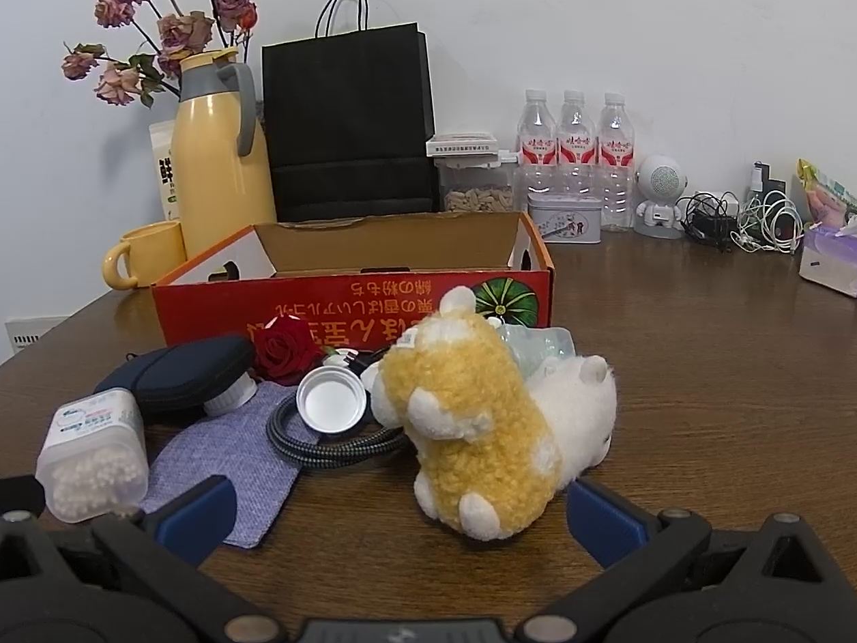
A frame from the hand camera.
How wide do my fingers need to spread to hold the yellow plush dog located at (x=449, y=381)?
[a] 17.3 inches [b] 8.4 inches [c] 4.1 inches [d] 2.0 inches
[d]
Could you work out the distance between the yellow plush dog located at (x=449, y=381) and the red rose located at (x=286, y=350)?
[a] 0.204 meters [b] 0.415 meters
[a]
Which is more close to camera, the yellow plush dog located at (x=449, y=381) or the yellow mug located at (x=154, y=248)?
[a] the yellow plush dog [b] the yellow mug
[a]
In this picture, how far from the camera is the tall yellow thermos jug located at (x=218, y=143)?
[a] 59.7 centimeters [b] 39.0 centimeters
[a]
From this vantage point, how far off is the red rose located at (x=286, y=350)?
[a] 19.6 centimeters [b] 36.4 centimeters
[b]
